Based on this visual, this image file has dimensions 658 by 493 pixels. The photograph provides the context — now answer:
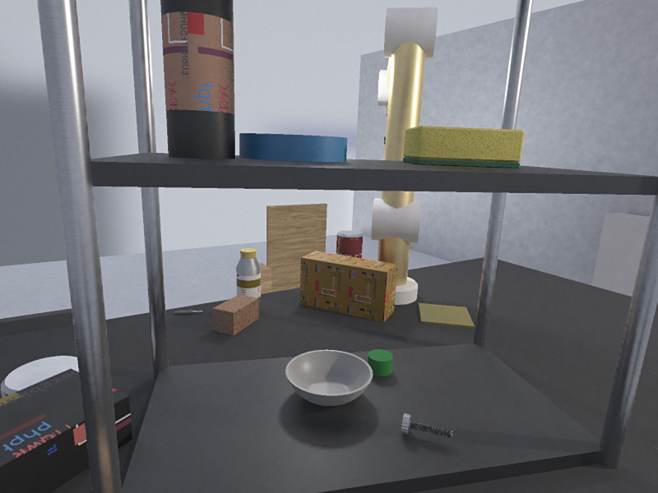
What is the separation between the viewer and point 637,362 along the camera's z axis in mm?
389

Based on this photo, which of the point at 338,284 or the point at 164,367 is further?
the point at 338,284

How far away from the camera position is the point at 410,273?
1.051 meters

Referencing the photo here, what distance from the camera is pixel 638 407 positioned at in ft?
1.707

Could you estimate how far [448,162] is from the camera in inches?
16.50

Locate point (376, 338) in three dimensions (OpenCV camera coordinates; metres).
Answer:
(0.077, 0.150, 0.684)

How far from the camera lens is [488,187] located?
32.2 cm

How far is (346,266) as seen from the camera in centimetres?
75.6

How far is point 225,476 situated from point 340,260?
46.9 cm

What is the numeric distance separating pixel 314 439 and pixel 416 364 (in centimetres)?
20.7

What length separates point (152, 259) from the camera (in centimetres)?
50.0

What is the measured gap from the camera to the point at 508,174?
324 mm

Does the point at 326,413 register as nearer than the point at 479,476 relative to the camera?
No

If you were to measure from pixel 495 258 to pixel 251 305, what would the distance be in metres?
0.397

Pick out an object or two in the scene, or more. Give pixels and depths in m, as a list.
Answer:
- bolt [424,429]: 0.425 m
- tile [445,315]: 0.782 m
- box [348,285]: 0.762 m
- bottle [248,274]: 0.778 m

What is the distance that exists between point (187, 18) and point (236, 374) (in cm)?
39.8

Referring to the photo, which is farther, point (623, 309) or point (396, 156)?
point (623, 309)

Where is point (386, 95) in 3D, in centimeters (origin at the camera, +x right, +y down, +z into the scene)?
(13.7, -36.2, 100.2)
